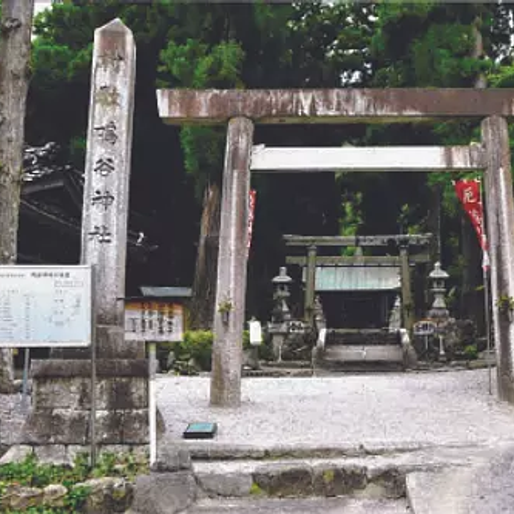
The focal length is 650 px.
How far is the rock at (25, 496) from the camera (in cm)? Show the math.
Edges: (1, 497), (42, 499)
Actual size ~ 28.8 cm
Size in pixels = sqrt((42 - 1)**2 + (499 - 497)**2) = 41 px
Depth = focal length * actual size / size in pixels = 650 * 28.8 / 41 = 456.6 cm
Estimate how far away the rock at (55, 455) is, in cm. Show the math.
Edges: (35, 454), (71, 454)
Actual size ~ 30.0 cm
Size in pixels = 71 - 35 = 36 px
Depth = focal length * actual size / size in pixels = 650 * 30.0 / 36 = 541.7 cm
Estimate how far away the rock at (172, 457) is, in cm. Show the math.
Edges: (152, 464), (192, 464)
Actual size ~ 29.2 cm
Size in pixels = 192 - 152 = 40 px
Depth = focal length * actual size / size in pixels = 650 * 29.2 / 40 = 474.5 cm
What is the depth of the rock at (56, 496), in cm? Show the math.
Edges: (43, 492), (68, 492)
Actual size ~ 17.6 cm
Size in pixels = 68 - 43 = 25 px
Depth = focal length * actual size / size in pixels = 650 * 17.6 / 25 = 457.6 cm
